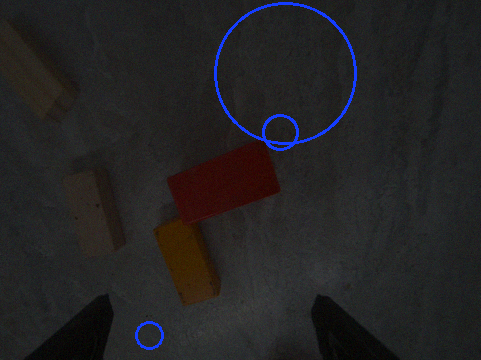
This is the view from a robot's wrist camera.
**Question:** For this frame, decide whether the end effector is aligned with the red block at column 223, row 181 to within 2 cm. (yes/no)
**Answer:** No

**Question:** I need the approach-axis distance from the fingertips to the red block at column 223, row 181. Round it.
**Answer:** 5 cm

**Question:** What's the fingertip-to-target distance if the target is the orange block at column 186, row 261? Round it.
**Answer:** 5 cm

